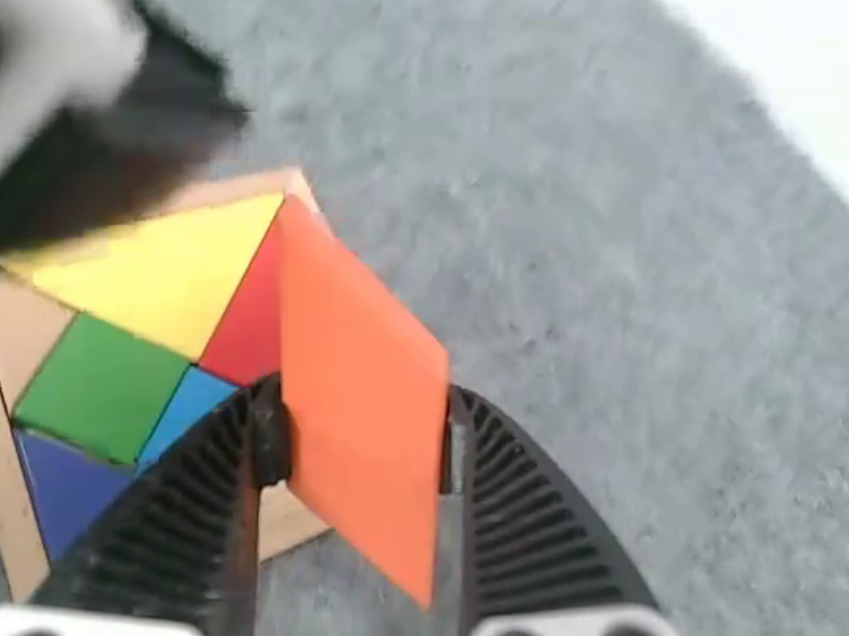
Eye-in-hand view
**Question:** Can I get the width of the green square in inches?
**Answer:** It's about 1.4 in across.

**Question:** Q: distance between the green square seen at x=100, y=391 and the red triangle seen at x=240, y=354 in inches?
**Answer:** Best guess: 1.6 in.

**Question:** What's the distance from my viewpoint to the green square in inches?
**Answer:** Roughly 7.9 in from the viewpoint.

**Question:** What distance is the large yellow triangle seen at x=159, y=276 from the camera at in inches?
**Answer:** Roughly 8.7 in.

